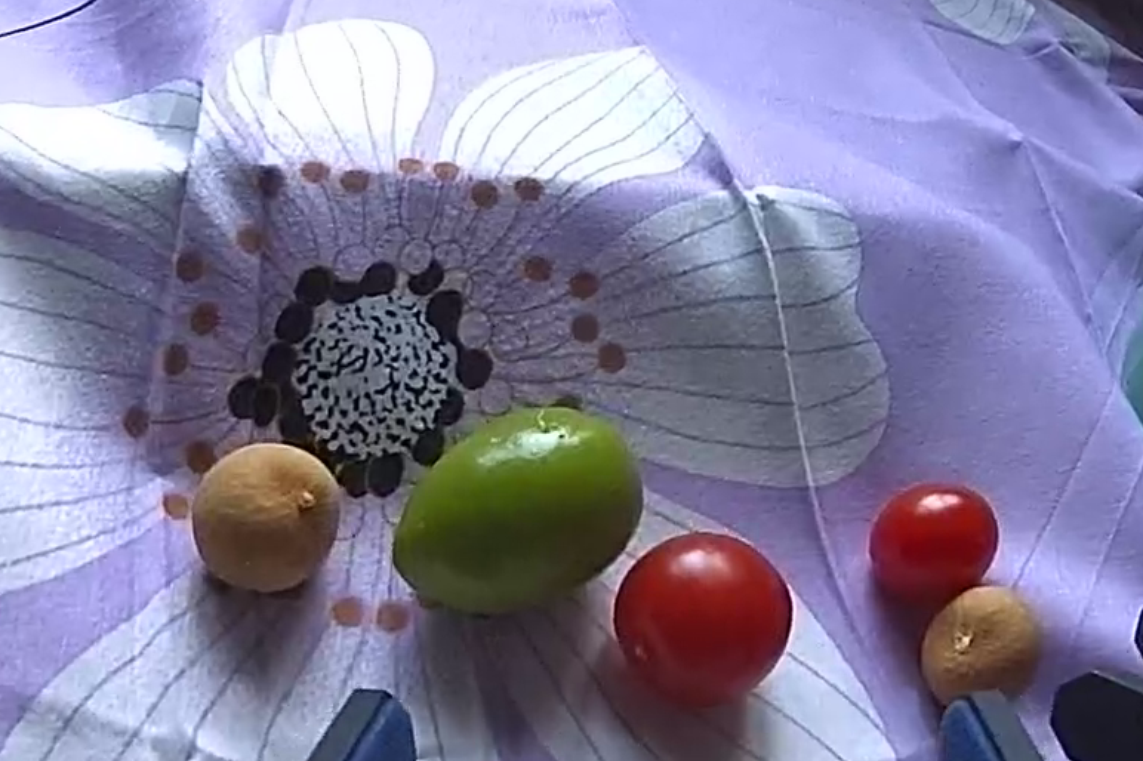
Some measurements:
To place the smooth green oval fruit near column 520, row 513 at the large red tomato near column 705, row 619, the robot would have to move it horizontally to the right in the image.
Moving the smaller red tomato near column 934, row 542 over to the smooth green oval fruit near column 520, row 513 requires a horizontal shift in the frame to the left.
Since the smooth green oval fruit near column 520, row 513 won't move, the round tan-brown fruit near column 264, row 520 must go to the right in the image to meet it.
